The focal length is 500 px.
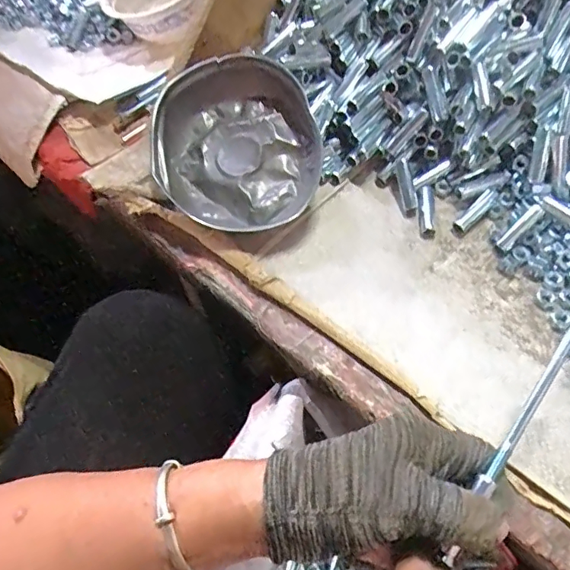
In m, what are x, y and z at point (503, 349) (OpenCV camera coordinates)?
(0.152, 0.045, 0.350)

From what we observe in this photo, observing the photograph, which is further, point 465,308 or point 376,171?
point 376,171

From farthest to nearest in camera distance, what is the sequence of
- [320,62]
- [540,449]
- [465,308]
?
[320,62] > [465,308] > [540,449]

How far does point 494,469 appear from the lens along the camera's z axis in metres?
0.262

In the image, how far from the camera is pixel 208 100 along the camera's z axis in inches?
16.81

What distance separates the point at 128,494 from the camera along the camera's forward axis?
0.908 feet

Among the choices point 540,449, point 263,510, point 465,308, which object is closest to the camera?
point 263,510

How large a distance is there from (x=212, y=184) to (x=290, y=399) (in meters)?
0.189

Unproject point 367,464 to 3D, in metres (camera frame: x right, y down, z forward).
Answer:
(0.040, 0.087, 0.244)

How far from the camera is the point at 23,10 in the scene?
20.90 inches

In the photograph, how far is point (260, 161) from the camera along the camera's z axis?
0.418 m

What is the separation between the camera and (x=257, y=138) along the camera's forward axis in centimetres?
42.3

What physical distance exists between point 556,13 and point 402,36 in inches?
4.55

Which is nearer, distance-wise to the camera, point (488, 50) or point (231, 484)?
point (231, 484)

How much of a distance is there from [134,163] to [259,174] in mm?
111

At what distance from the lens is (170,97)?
0.407 m

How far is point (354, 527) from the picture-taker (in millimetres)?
235

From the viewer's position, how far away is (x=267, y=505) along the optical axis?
24.8 cm

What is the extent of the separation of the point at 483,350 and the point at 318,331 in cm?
11.6

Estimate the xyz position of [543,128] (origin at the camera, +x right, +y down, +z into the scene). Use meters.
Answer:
(0.197, -0.119, 0.382)

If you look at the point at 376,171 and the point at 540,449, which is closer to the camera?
the point at 540,449

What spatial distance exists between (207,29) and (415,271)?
263 millimetres

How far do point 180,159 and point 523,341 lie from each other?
309mm
